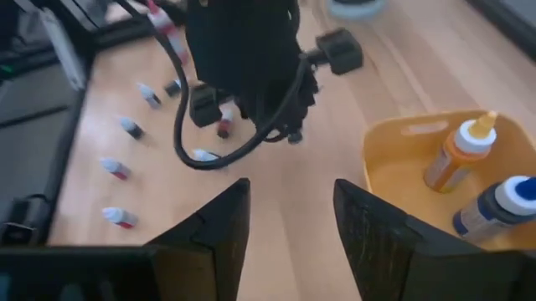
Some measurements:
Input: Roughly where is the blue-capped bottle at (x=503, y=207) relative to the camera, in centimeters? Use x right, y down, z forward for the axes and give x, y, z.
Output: (18.5, 4.6, 20.9)
